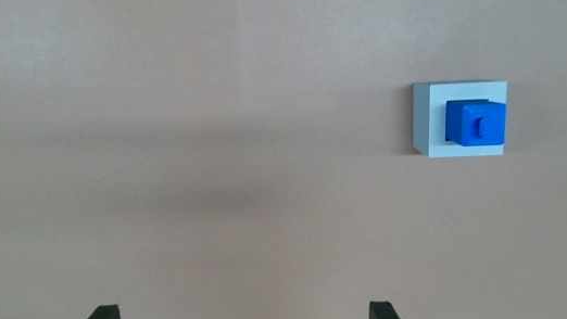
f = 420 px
camera range to the blue block located at 474,120	46 cm.
gripper-frame in-plane end effector move to the blue block located at 474,120	Right 23 cm / up 5 cm.
